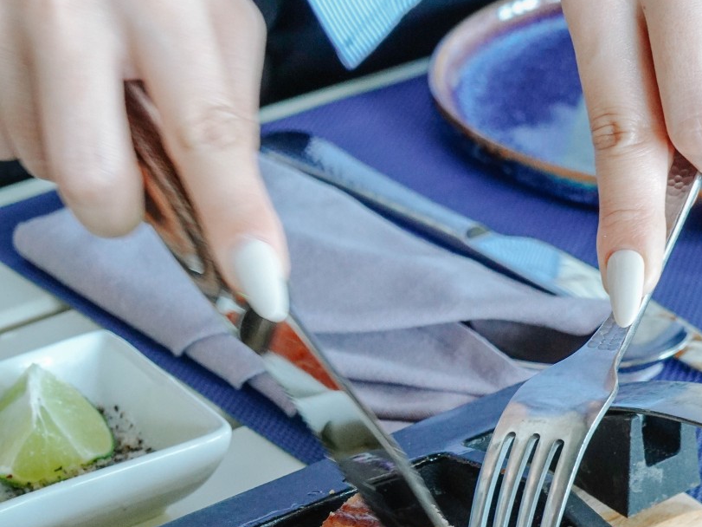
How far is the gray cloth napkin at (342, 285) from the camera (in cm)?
79.3
